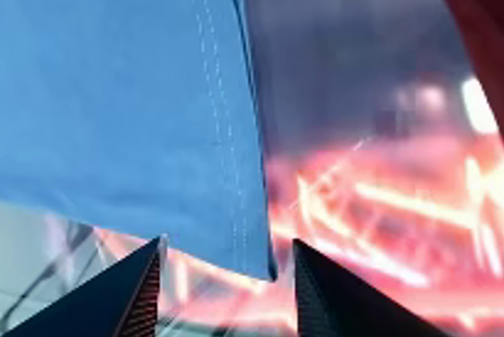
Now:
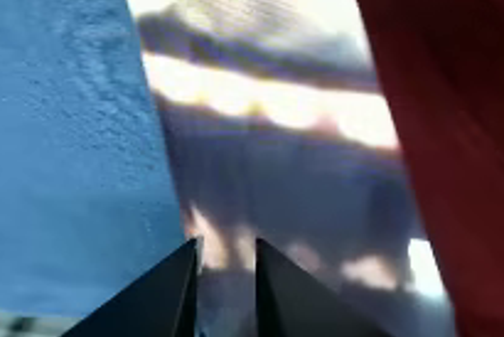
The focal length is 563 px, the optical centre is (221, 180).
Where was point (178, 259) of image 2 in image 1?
on the gripper
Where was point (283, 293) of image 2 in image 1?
on the gripper
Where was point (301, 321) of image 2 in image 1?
on the gripper
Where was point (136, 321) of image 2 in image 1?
on the gripper
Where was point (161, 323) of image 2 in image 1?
on the gripper
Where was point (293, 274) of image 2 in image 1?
on the gripper
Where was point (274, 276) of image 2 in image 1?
on the gripper
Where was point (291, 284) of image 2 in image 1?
on the gripper
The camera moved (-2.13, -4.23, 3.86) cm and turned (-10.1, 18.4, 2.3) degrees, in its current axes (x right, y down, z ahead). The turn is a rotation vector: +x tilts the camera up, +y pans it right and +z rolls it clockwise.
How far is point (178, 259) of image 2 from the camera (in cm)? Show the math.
In image 1: it moves with the camera, so can't triangulate
Estimated depth ~ 17.6 cm
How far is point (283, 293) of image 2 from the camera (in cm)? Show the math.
In image 1: it moves with the camera, so can't triangulate
Estimated depth ~ 15.3 cm
